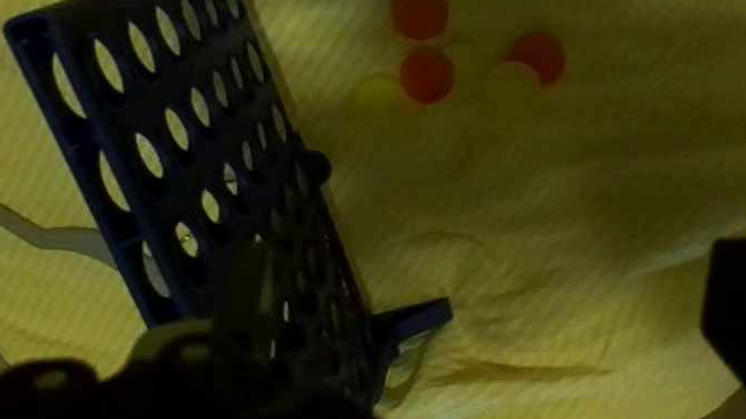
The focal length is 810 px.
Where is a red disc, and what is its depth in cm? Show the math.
Position in the image: (428, 71)
Edge pixels: (427, 47), (427, 104)
Size in the image = 104 − 47 = 57 px
Real size ≈ 3.3 cm
Distance from the camera = focal length × real size / size in the image = 810 × 3.3 / 57 = 46.9 cm
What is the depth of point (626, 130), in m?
0.470
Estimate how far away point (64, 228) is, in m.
0.522
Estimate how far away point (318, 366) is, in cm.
38.2
